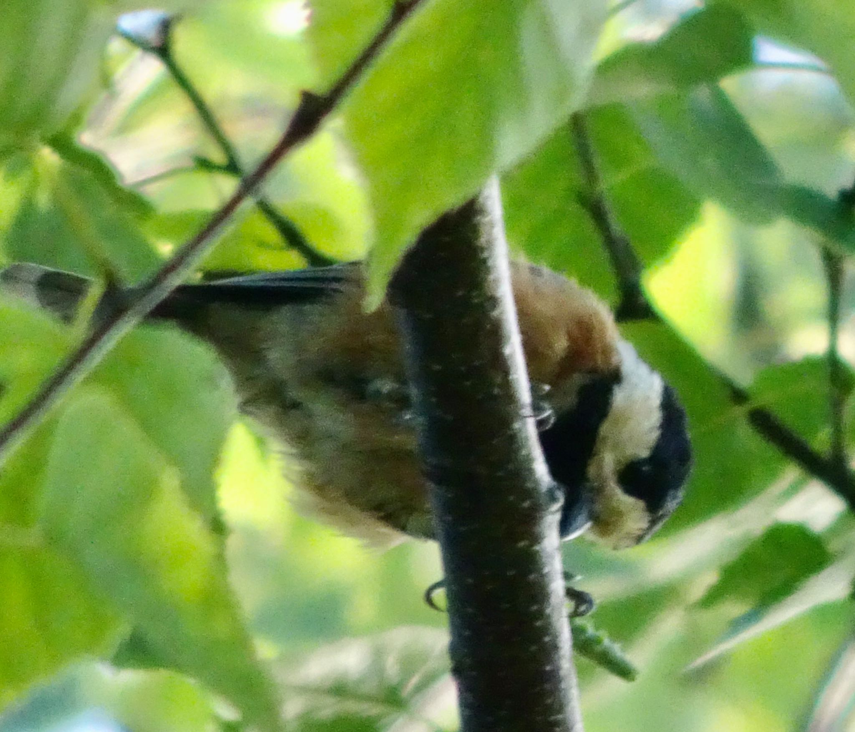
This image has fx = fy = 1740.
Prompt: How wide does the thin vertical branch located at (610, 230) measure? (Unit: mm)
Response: 4 mm.

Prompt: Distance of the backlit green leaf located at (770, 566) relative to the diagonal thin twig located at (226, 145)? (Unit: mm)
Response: 140 mm.

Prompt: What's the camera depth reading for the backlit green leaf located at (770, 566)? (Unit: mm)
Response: 332 mm.

